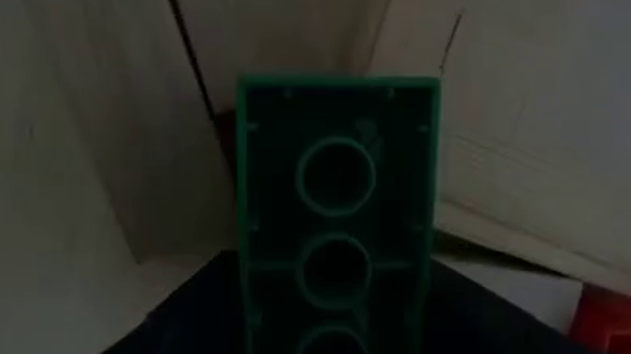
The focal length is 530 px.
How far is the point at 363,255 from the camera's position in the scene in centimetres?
8.7

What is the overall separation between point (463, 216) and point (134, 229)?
0.221 ft

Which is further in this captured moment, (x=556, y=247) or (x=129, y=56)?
(x=556, y=247)

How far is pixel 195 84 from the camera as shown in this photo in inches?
3.86

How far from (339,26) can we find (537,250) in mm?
64

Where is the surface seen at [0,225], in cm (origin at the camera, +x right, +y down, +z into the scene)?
(-6.9, 1.1, 11.0)

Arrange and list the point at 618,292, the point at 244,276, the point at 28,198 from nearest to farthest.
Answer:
1. the point at 244,276
2. the point at 28,198
3. the point at 618,292

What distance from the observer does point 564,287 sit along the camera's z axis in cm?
11.9

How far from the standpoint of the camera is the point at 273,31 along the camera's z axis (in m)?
0.102

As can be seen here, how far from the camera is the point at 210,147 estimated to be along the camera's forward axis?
0.101 m

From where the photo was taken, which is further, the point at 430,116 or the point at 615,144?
the point at 615,144

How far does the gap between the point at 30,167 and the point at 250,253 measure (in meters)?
0.057

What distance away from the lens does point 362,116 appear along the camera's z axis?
8.8 cm

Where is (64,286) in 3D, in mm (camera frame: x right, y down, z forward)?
(-57, 25, 115)

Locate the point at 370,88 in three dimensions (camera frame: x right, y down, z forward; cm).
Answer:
(0.9, -1.4, 8.7)

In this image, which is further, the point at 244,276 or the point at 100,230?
the point at 100,230

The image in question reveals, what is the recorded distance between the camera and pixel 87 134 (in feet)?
0.317

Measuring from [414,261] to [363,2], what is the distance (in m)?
0.058

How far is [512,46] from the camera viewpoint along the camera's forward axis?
123mm

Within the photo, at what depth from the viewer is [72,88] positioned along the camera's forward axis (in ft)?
0.310

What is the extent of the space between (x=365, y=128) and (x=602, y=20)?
7.4 cm

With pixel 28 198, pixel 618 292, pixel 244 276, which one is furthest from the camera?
pixel 618 292

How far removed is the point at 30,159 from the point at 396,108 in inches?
3.04
